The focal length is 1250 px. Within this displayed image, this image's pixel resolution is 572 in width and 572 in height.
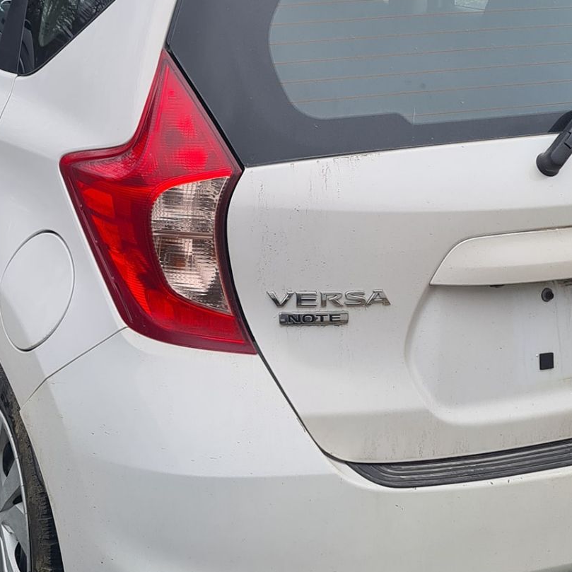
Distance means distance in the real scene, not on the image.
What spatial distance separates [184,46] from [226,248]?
36 cm

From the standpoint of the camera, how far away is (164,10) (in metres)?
2.11

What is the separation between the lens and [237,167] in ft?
6.59

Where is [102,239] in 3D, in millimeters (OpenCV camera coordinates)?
(-307, -79, 2088)

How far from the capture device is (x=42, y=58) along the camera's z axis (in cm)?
243

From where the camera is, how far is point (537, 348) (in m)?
2.16

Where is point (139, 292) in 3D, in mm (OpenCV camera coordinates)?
(-239, 9, 2046)

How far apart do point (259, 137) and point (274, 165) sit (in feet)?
0.18

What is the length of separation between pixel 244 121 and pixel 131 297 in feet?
1.12

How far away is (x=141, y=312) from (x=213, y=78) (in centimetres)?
41

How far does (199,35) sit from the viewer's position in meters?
2.08

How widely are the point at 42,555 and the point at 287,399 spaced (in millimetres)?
584

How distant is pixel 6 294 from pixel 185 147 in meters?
0.50

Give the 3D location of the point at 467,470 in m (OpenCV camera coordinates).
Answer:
(0.30, 0.30, 2.10)

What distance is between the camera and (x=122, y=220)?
2.06 metres

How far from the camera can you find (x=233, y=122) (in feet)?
6.67

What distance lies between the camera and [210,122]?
2033mm

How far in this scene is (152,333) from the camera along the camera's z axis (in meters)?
2.04
